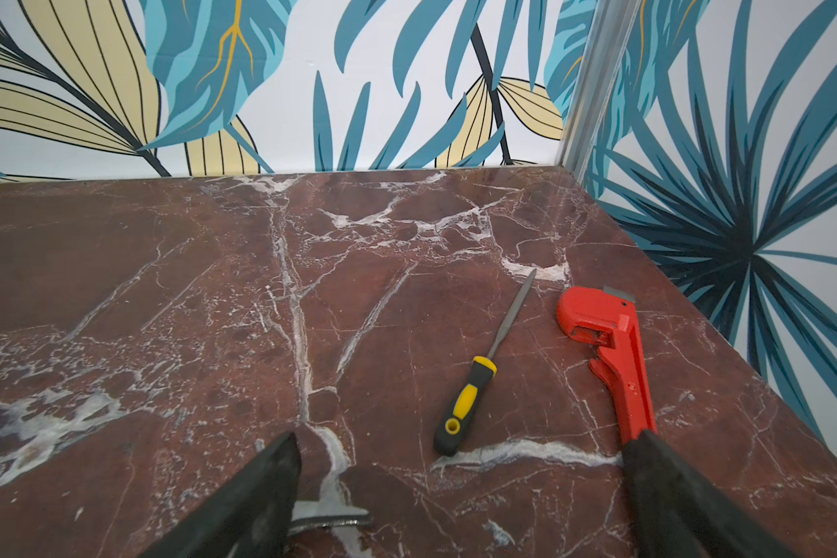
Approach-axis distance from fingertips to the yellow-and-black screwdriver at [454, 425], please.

About 68 millimetres, forward only.

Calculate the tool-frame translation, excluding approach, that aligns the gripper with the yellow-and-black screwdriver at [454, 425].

It's 7 millimetres to the left and 77 millimetres down.

